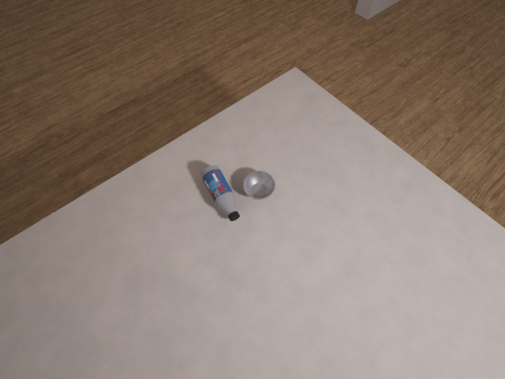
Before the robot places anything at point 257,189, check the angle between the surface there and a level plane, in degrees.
1
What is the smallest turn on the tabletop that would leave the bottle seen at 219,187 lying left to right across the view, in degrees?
62
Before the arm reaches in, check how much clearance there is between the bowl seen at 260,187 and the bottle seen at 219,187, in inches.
1.2
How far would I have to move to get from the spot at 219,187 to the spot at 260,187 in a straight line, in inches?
5.2
